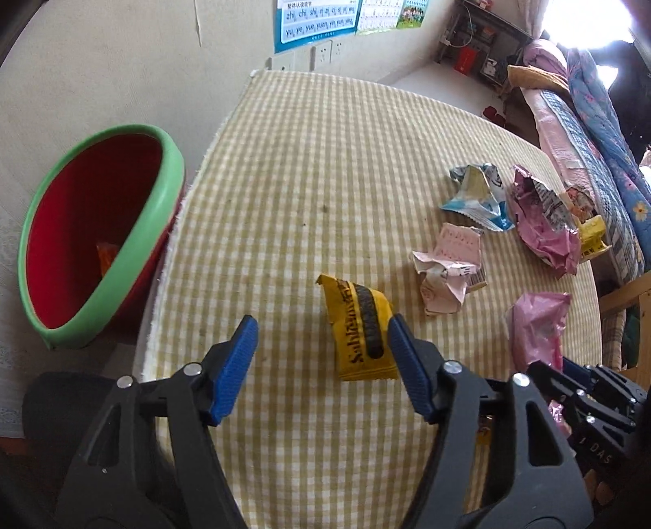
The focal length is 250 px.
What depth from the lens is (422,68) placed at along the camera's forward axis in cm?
138.1

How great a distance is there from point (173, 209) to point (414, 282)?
0.189 meters

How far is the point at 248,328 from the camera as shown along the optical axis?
104mm

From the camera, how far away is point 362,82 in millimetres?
296

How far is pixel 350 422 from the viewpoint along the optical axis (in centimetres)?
13.5

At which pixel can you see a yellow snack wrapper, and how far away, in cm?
(358, 330), 12.5 cm

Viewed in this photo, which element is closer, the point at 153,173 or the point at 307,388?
the point at 307,388

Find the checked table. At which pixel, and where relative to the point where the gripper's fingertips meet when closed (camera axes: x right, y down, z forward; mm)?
(326, 163), offset (2, -119, 88)

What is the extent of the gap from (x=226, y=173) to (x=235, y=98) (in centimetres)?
39.7

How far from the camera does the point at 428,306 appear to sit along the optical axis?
0.158 m

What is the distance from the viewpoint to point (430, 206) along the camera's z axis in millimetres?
211

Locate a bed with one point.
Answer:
[590, 134]

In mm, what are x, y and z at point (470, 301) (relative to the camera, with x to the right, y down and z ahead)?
(119, 37, 176)

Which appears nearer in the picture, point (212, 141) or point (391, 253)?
point (391, 253)

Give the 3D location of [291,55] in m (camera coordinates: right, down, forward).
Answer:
(-0.083, -0.514, 0.489)

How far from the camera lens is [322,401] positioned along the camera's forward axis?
5.50 inches

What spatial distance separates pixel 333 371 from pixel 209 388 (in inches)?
3.84

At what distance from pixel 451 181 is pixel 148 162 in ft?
1.111

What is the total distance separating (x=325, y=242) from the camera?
0.185 meters

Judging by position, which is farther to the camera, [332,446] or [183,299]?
[183,299]
